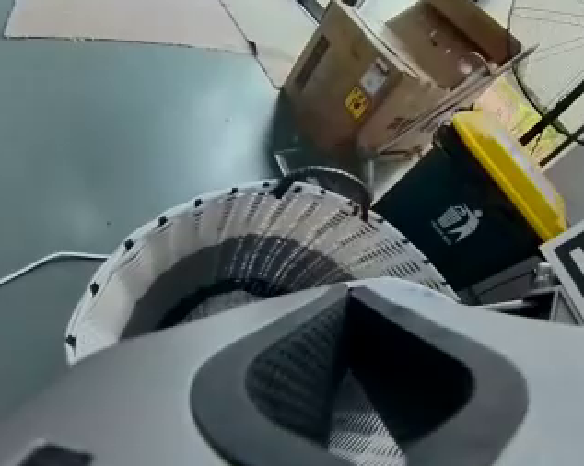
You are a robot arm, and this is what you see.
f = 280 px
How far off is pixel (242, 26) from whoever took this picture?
Close to 127.1 centimetres.
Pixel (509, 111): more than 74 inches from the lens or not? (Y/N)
N.
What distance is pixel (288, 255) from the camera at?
50.9 centimetres, roughly.
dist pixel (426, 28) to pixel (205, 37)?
Around 101.8 centimetres, point to point.
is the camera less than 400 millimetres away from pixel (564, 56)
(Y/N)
N.
